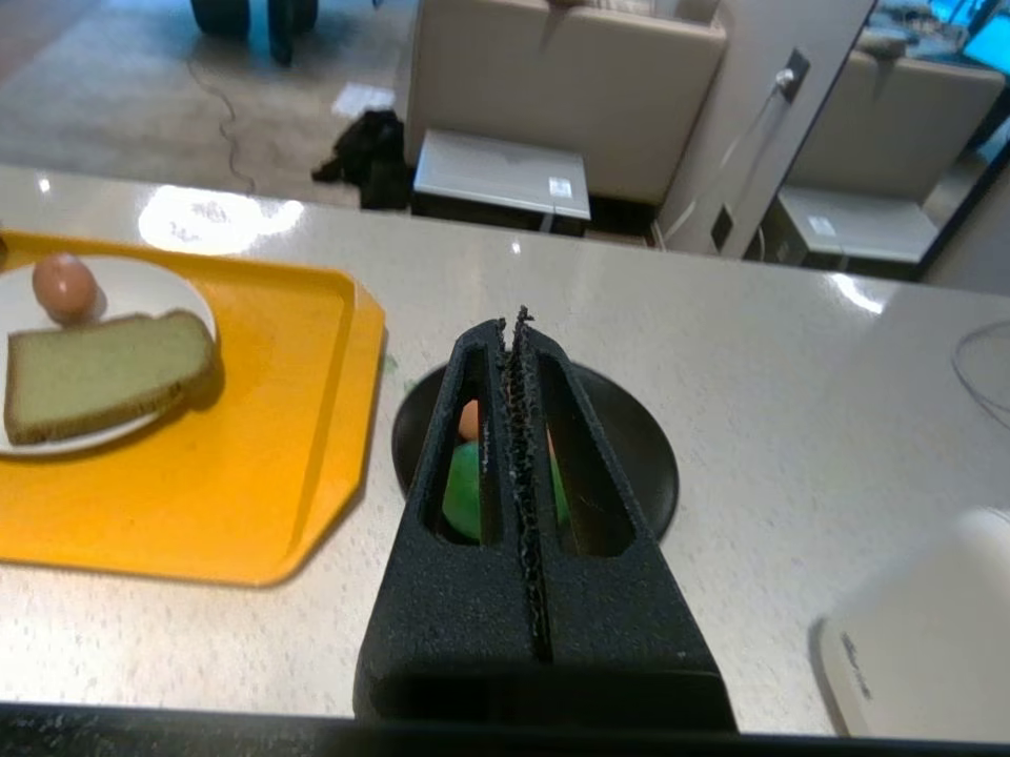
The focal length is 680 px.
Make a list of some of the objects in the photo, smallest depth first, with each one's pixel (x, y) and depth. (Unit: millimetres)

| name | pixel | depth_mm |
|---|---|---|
| bread slice | [62, 384] | 447 |
| black bowl | [643, 451] | 492 |
| brown egg | [67, 290] | 492 |
| white side table | [549, 185] | 1914 |
| beige couch | [624, 93] | 1924 |
| beige couch | [892, 128] | 1952 |
| white side table | [816, 228] | 1964 |
| black bag | [368, 156] | 2175 |

